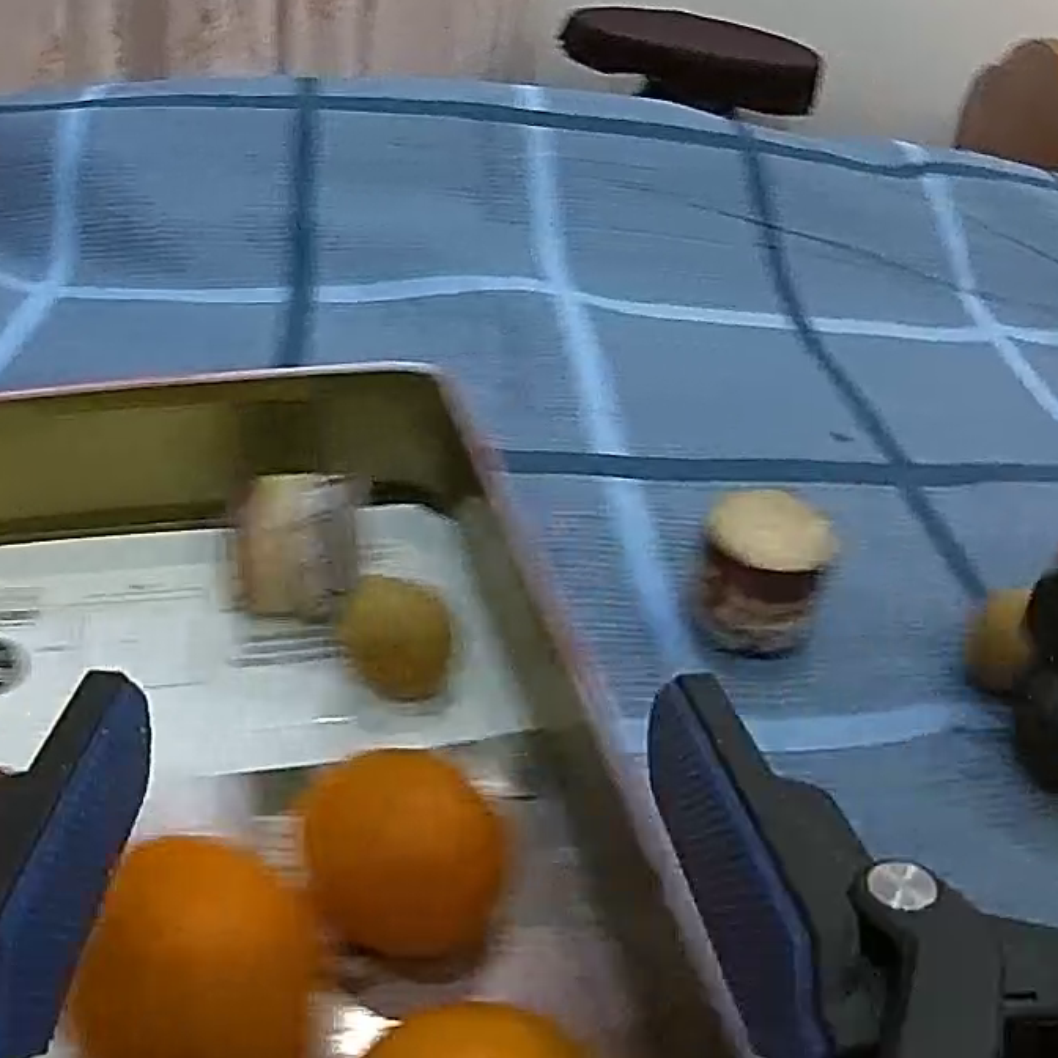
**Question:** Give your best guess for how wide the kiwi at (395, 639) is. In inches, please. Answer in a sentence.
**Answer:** The span of the kiwi at (395, 639) from edge to edge is 1.0 inches.

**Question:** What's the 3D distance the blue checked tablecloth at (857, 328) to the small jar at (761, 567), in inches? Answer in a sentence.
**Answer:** The estimated distance from the small jar at (761, 567) to the blue checked tablecloth at (857, 328) is 8.3 inches.

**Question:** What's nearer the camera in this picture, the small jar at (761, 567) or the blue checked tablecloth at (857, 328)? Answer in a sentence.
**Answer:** Between the small jar at (761, 567) and the blue checked tablecloth at (857, 328), the one that comes first in depth is the small jar.

